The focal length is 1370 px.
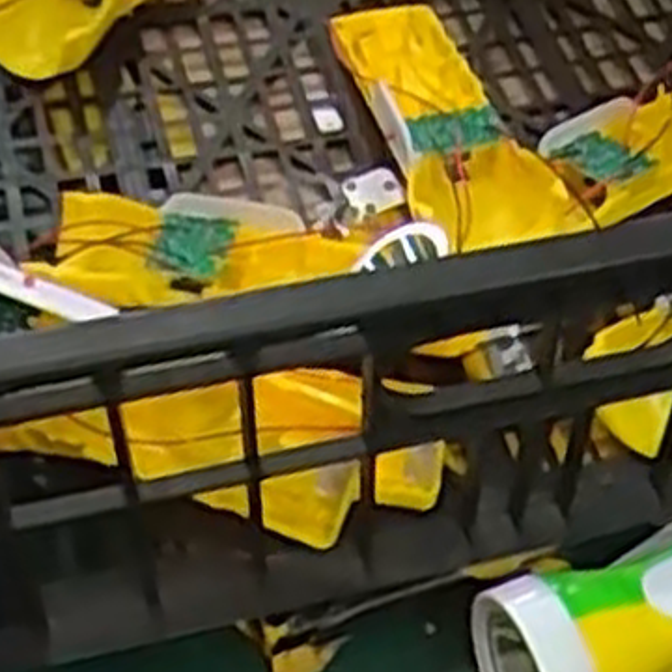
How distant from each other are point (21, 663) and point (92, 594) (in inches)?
1.05

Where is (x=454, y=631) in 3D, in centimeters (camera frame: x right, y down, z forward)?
(3.7, 9.1, 41.9)

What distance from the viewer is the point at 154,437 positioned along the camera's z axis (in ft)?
1.27

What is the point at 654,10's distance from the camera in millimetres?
611

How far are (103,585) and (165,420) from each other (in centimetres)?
5.2

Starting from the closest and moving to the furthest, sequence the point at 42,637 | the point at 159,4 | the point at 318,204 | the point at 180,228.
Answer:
1. the point at 42,637
2. the point at 180,228
3. the point at 318,204
4. the point at 159,4

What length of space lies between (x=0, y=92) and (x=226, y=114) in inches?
3.45

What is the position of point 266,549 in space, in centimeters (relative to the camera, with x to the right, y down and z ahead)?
(-2.1, 6.4, 41.0)

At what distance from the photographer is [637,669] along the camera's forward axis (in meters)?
0.37

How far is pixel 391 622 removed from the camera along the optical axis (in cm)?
41.9

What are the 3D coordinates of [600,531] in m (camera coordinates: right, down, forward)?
(0.084, 0.062, 0.427)

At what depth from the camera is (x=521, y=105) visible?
0.56m

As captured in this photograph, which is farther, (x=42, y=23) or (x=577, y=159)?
(x=42, y=23)

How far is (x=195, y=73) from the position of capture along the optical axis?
0.58m

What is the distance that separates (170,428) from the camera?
0.39 m

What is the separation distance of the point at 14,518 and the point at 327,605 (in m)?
0.10

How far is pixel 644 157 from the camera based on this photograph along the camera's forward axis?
49.7 cm

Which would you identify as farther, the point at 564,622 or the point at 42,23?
the point at 42,23

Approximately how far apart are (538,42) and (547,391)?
0.871 feet

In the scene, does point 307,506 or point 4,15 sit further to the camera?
point 4,15

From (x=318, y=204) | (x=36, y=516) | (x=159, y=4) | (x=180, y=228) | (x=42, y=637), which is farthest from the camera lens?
(x=159, y=4)

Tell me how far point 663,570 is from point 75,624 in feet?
0.55

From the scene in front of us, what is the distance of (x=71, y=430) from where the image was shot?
1.319 ft
